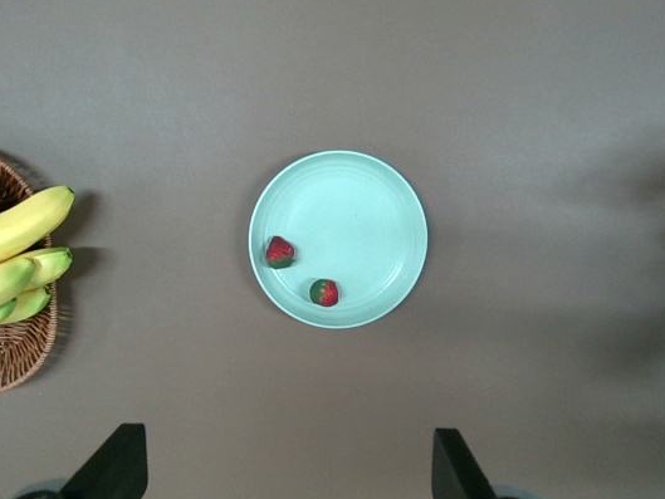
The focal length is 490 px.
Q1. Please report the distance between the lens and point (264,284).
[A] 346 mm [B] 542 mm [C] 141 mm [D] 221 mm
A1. B

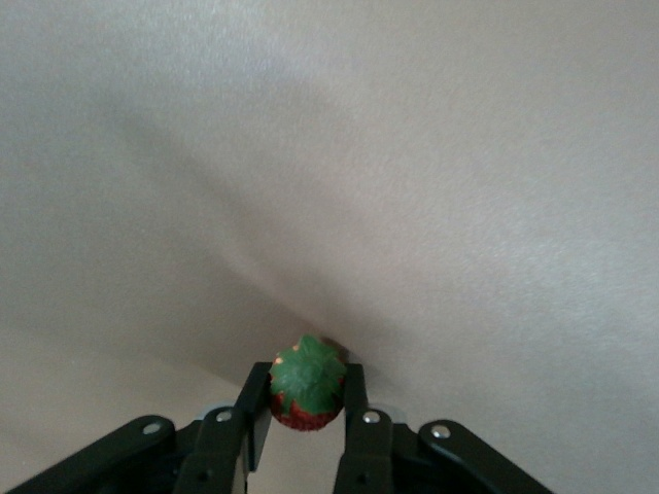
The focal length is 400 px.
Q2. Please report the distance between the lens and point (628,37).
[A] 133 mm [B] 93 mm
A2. A

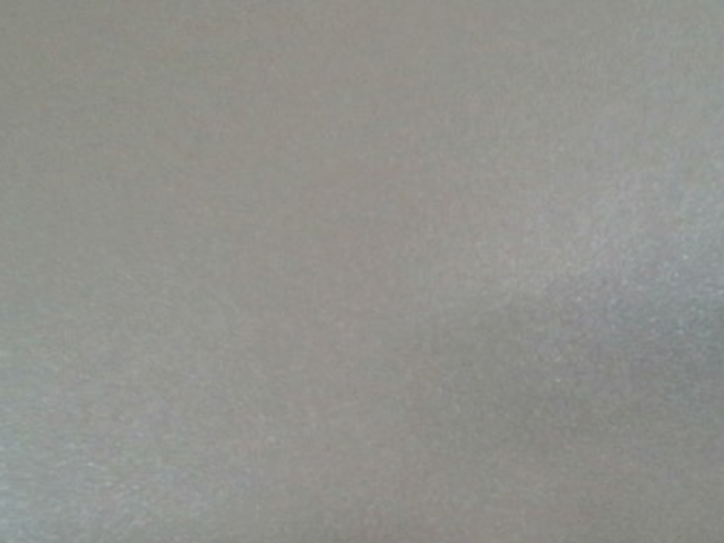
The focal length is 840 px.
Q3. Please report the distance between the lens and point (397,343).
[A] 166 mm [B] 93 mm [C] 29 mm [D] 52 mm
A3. A

